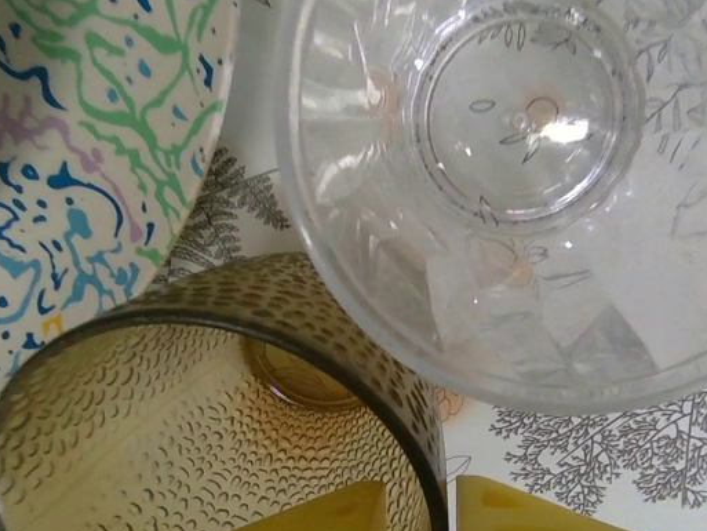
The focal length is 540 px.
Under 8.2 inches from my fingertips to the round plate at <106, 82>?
yes

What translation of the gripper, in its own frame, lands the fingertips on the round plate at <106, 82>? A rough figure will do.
left 7 centimeters; up 6 centimeters; forward 6 centimeters

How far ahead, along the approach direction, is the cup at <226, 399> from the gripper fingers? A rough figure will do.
5 centimeters

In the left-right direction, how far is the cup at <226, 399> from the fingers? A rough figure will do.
left 5 centimeters

